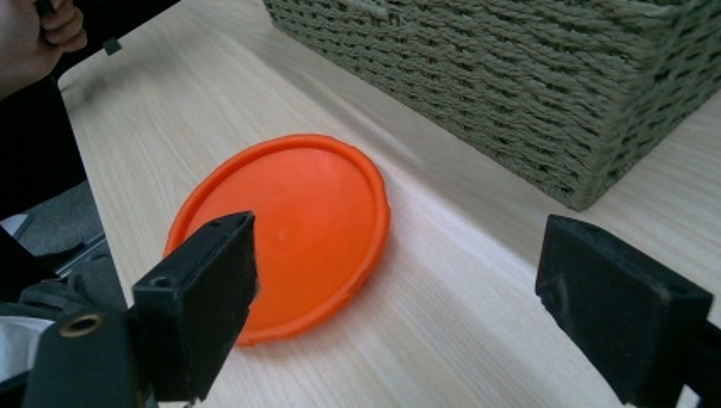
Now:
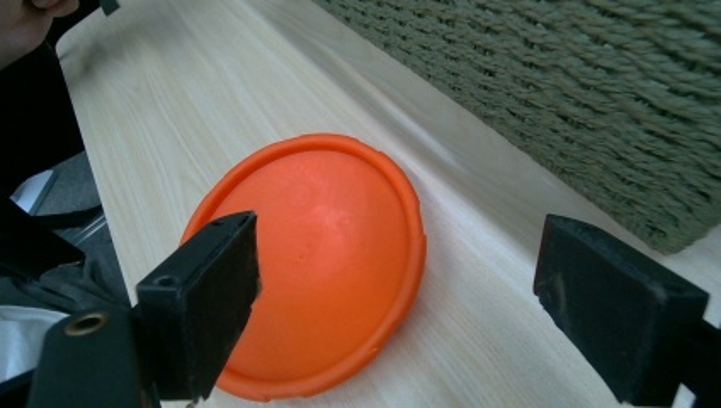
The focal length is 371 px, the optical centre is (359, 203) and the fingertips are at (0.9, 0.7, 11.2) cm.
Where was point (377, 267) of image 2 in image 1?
[348, 236]
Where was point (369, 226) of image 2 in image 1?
[342, 206]
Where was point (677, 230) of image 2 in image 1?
[578, 183]
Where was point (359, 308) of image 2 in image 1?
[332, 269]
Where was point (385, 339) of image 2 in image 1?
[355, 287]
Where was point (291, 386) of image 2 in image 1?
[273, 330]
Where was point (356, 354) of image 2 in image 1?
[330, 300]
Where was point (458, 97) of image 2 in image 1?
[415, 105]
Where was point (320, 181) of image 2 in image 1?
[299, 173]
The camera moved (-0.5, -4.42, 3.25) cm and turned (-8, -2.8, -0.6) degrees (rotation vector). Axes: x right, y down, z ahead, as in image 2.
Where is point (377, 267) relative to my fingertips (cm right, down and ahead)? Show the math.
Match in image 1: (348, 236)
Lens distortion: small
With the camera's turn undone = (348, 236) rotated by (8, 2.8, 0.6) degrees = (366, 184)
Disparity in y = 184 - 267 = -83 px
Pixels from centre = 184 - 203 = -19 px
Depth = (focal length × move down - pixels from centre × move ahead) / disparity = (371 × (-4.42) - (-19) × 3.25) / (-83) = (-1639.82 - (-61.75)) / (-83) = -1578.07 / (-83) = 19.0 cm
Right of the camera = (x - centre x) × depth / focal length = (377 - 359) × 19.0 / 371 = 0.9 cm
Down from the camera = (y - centre y) × depth / focal length = (267 - 203) × 19.0 / 371 = 3.3 cm
From the fingertips = (right, down, depth) - fingertips = (0.9, 3.3, 19.0) - (0.9, 0.7, 11.2) = (0.0, 2.6, 7.8) cm
Between the fingers? no
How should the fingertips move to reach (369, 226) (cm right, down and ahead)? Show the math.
Match in image 1: (342, 206)
Lens distortion: small
With the camera's turn undone = (342, 206) rotated by (8, 2.8, 0.6) degrees = (360, 154)
Disparity in y = 154 - 226 = -72 px
Pixels from centre = 154 - 203 = -49 px
Depth = (focal length × move down - pixels from centre × move ahead) / disparity = (371 × (-4.42) - (-49) × 3.25) / (-72) = (-1639.82 - (-159.25)) / (-72) = -1480.57 / (-72) = 20.6 cm
Right of the camera = (x - centre x) × depth / focal length = (369 - 359) × 20.6 / 371 = 0.6 cm
Down from the camera = (y - centre y) × depth / focal length = (226 - 203) × 20.6 / 371 = 1.3 cm
From the fingertips = (right, down, depth) - fingertips = (0.6, 1.3, 20.6) - (0.9, 0.7, 11.2) = (-0.3, 0.6, 9.4) cm
Between the fingers? no
